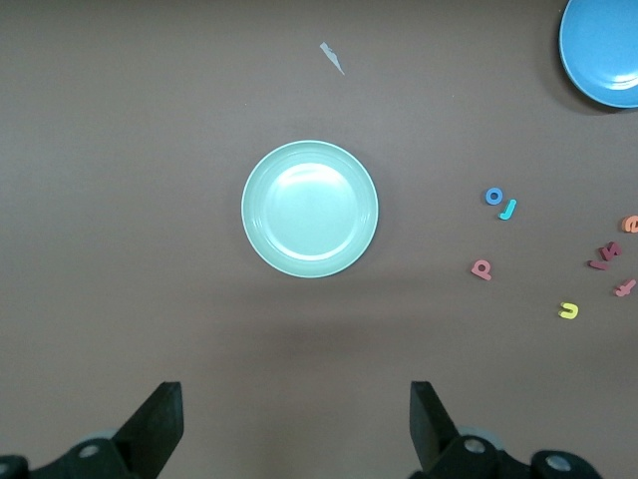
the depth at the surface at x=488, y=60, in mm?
The depth of the surface at x=488, y=60 is 551mm.

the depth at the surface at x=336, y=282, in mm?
The depth of the surface at x=336, y=282 is 594mm.

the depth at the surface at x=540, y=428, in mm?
The depth of the surface at x=540, y=428 is 613mm.

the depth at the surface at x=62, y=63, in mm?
The depth of the surface at x=62, y=63 is 565mm.

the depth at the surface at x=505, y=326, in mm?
The depth of the surface at x=505, y=326 is 595mm.

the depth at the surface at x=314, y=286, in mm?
The depth of the surface at x=314, y=286 is 595mm.

